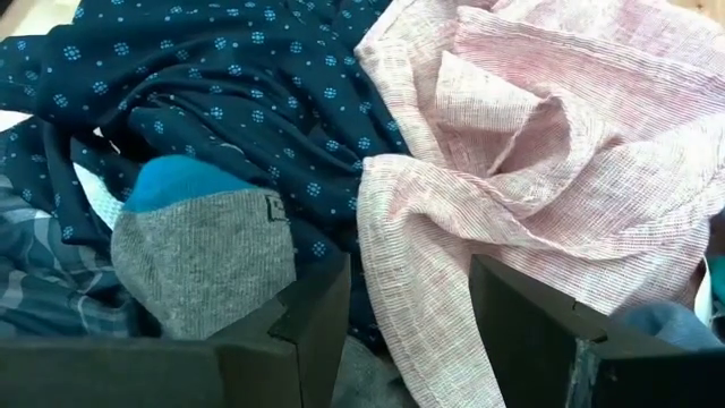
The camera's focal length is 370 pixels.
The surface at column 202, row 126 from the crinkly pink cloth near column 544, row 149, distance?
124 mm
How far off is the crinkly pink cloth near column 544, row 149 from whoever took this picture?
134 mm
What is the true 3D distance from the ribbed grey sock near column 205, row 261 to the surface at column 519, row 203?
98 mm
i need the depth for the surface at column 519, row 203
122 mm
Need depth of the surface at column 704, row 95 from the camera.
149 mm
distance camera the ribbed grey sock near column 205, row 261
99 mm
